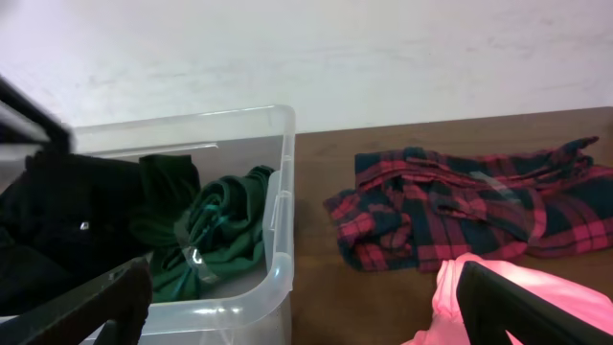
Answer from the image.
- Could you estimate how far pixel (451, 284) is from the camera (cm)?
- Roughly 25.0 centimeters from the viewpoint.
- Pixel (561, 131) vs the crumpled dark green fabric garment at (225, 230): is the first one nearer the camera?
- no
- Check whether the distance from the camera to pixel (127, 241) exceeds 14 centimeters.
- yes
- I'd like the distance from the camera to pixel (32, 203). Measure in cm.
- Depth: 33.5 centimeters.
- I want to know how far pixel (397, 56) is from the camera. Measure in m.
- Depth: 0.560 meters.
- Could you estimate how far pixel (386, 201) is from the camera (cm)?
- Maybe 33.3 centimeters.
